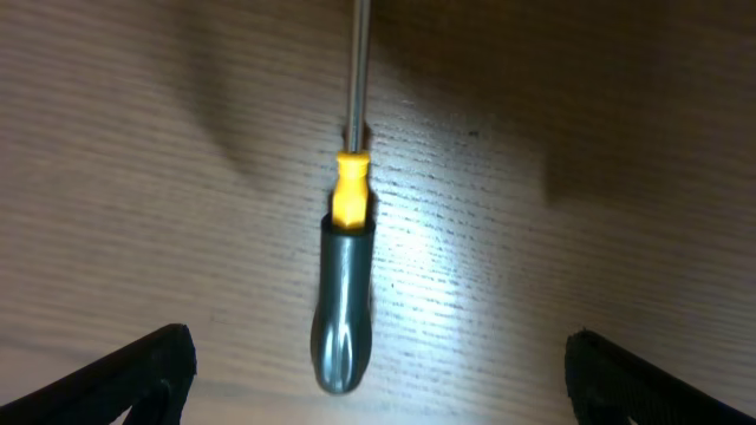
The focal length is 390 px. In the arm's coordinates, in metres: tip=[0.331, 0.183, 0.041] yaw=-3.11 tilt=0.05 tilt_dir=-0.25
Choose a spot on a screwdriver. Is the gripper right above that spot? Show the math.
Screwdriver: pixel (343, 331)
Spot straight below the gripper: (385, 247)
Error right in the picture: about -0.014 m
Error up in the picture: about -0.025 m
Picture right, in the arm's axes = (cos(yaw), sin(yaw)) = (cos(-3.11), sin(-3.11)) = (-1.000, -0.032)
Picture up, in the arm's axes = (-sin(yaw), cos(yaw)) = (0.032, -1.000)
Move = error right * picture right + error up * picture up = -0.014 * (-1.000, -0.032) + (-0.025) * (0.032, -1.000) = (0.013, 0.025) m
Target = tip + move = (0.331, 0.183) + (0.013, 0.025) = (0.344, 0.208) m
Length of the move = sqrt(0.013^2 + 0.025^2) = 0.028 m
Lined up (within 0.02 m)? 0.028 >= 0.02, so no
